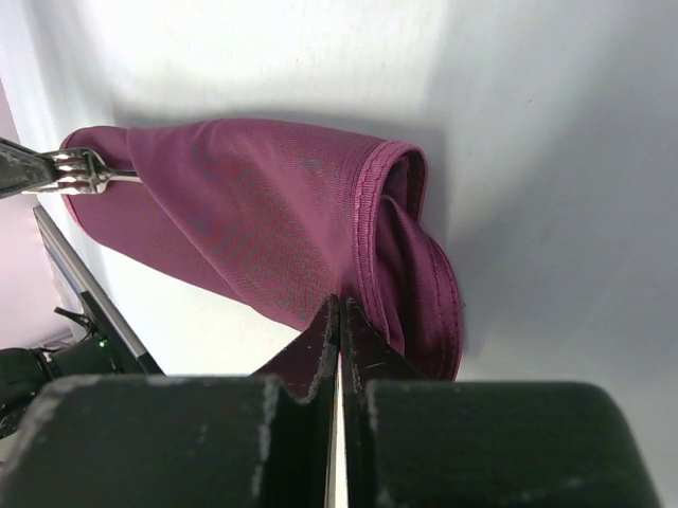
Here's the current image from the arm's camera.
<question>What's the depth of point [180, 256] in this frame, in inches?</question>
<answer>Point [180, 256] sits about 8.9 in away.</answer>
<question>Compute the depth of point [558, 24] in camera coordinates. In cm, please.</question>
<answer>About 8.7 cm from the camera.</answer>
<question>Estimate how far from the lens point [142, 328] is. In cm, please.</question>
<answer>I'd estimate 42.5 cm.</answer>
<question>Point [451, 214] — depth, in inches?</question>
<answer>I'd estimate 4.8 in.</answer>
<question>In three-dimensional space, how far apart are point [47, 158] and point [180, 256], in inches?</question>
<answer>Approximately 4.4 in.</answer>
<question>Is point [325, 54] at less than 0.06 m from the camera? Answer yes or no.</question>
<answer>No.</answer>
